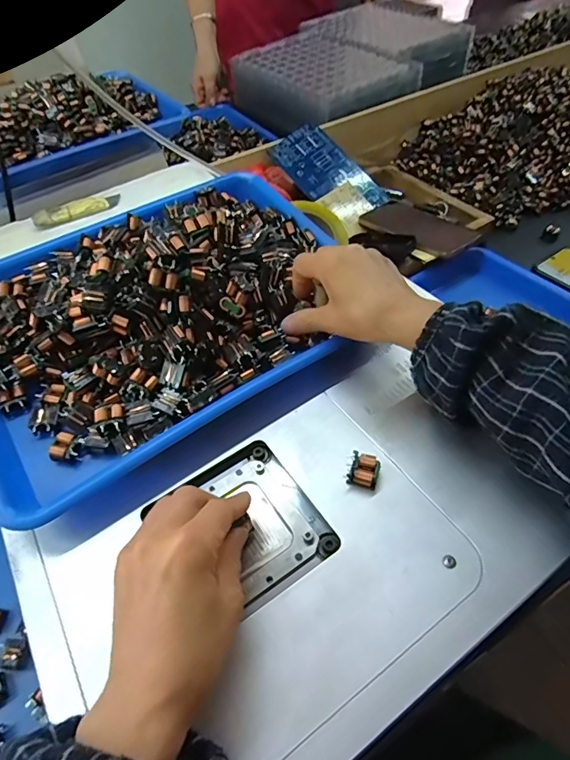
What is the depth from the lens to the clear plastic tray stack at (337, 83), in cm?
96.5
